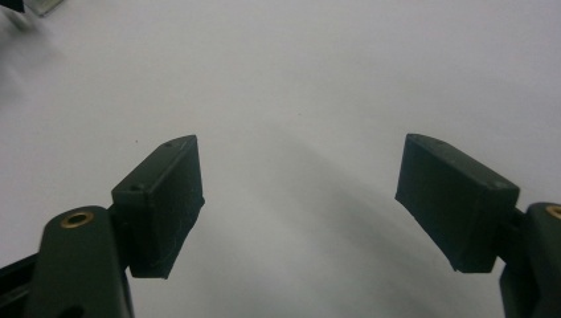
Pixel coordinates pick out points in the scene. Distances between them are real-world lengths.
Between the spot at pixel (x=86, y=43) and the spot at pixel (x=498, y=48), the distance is 0.33 m.
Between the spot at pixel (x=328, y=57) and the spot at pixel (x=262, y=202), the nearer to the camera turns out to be the spot at pixel (x=262, y=202).
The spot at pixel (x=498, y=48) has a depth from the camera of 0.16 m.
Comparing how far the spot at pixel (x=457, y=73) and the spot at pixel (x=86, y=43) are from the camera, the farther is the spot at pixel (x=86, y=43).
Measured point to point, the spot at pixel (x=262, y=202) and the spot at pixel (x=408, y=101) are 0.10 m apart.
